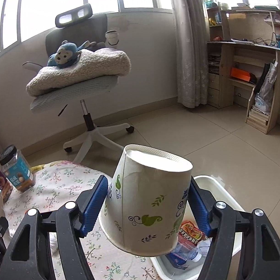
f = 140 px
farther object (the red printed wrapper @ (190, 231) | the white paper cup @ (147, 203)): the red printed wrapper
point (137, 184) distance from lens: 8.5 cm
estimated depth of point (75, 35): 75.1 cm
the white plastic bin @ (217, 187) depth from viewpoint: 30.0 cm
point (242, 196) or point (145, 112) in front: point (242, 196)
